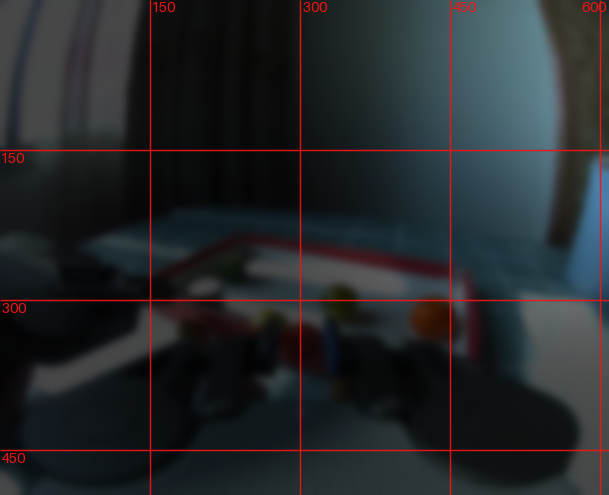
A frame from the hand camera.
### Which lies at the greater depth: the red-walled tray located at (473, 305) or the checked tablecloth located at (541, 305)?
checked tablecloth

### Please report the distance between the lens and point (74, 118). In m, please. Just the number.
0.629

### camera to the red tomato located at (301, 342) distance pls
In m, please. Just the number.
0.128

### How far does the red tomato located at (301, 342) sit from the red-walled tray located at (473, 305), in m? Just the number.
0.187

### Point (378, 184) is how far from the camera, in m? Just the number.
1.179

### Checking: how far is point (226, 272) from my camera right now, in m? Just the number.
0.328

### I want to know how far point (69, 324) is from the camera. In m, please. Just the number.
0.101

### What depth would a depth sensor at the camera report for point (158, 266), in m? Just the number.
0.385

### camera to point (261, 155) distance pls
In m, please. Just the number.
1.275

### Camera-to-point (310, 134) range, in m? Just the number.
1.302

